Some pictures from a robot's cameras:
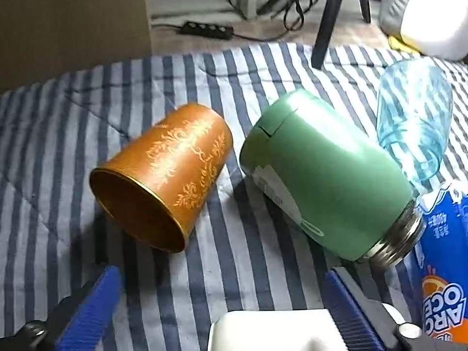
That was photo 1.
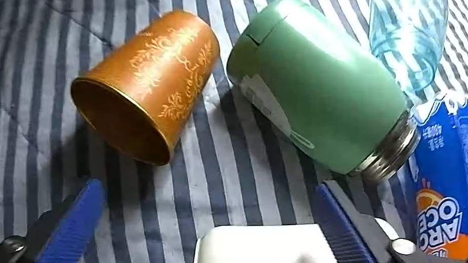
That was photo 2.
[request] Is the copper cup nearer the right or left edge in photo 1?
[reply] left
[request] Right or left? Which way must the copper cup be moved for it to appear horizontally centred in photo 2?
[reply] right
